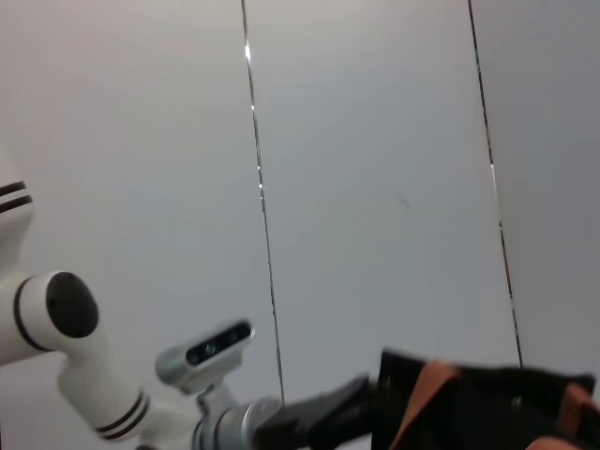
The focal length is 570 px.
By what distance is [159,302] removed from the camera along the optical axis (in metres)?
0.813

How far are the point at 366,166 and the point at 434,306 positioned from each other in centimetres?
24.6

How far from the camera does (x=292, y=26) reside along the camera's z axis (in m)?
0.901

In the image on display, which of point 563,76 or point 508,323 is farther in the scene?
point 508,323

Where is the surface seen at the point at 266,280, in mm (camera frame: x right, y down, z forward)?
(-59, 82, 851)

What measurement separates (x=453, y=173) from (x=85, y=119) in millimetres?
569

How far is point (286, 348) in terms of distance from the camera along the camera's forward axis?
847 millimetres

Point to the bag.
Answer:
(487, 412)

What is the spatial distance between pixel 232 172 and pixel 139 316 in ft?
0.817

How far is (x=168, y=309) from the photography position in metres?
0.815

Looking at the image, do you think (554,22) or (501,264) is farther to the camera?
(501,264)

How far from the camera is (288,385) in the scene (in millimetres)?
842

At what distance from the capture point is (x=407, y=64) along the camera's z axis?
93.5 cm

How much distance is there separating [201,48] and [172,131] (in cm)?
13.7

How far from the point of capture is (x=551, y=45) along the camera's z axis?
0.792m

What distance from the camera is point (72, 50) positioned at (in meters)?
0.826

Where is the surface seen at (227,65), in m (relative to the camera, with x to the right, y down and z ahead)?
(-0.121, -0.247, 0.874)
